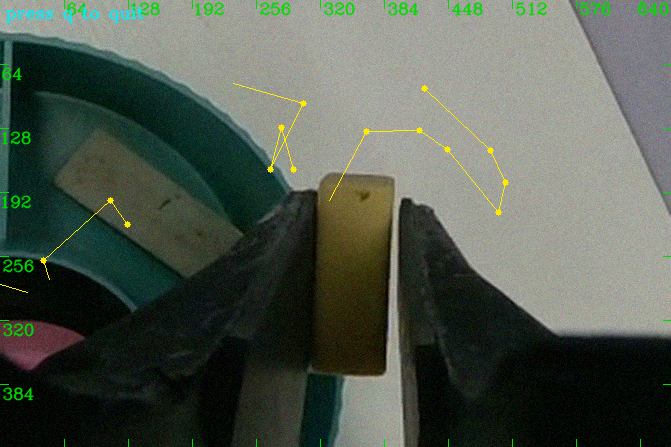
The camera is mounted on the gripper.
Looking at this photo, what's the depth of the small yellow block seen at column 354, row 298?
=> The small yellow block seen at column 354, row 298 is at a depth of 5.4 in.
